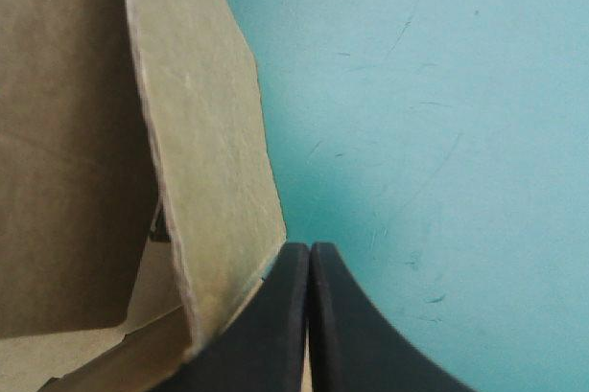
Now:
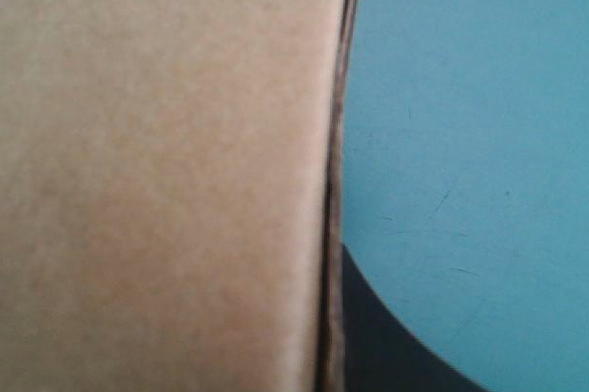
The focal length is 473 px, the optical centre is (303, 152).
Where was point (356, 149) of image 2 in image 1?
out of view
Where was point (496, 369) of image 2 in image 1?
[481, 209]
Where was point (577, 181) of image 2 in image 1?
out of view
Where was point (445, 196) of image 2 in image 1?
[408, 23]
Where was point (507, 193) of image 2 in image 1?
[478, 12]
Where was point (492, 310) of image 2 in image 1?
[471, 143]
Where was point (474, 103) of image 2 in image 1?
out of view
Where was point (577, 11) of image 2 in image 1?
out of view
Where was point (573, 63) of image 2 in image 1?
out of view
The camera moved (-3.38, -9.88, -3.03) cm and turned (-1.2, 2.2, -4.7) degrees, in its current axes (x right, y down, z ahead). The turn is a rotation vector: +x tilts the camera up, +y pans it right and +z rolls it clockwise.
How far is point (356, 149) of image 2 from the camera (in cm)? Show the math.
Match in image 1: out of view, so can't triangulate
Depth by eye ≈ 29.2 cm
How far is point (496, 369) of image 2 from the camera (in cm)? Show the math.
Match in image 1: (481, 209)
Lens distortion: small
Corrected for the turn = (481, 209) rotated by (1.2, -2.2, 4.7) degrees = (455, 212)
Parallax in y = 212 - 369 = -157 px
Pixels from centre = 212 - 152 = 60 px
Depth = (focal length · move down - pixels from centre · move ahead) / parallax = (473 · (-9.88) - 60 · (-3.03)) / (-157) = (-4673.24 - (-181.8)) / (-157) = -4491.44 / (-157) = 28.6 cm
